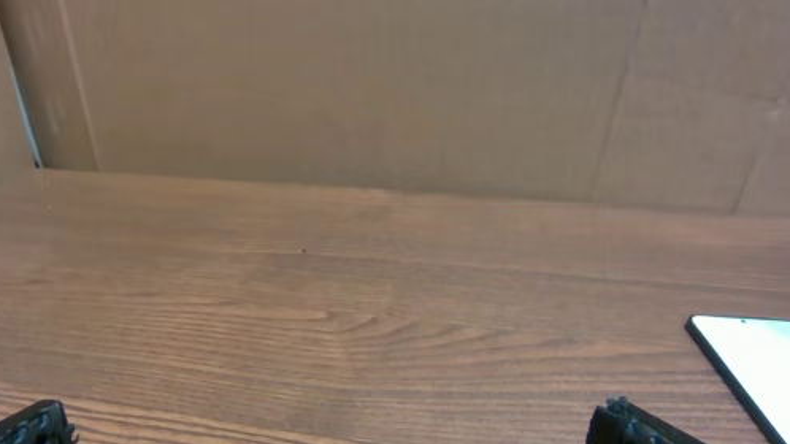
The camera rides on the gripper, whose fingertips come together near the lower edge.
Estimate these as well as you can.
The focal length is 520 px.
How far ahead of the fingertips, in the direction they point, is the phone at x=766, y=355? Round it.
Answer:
~0.20m
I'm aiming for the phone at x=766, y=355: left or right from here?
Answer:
right
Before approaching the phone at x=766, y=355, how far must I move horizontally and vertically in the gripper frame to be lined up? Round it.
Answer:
right by 0.29m; down by 0.14m
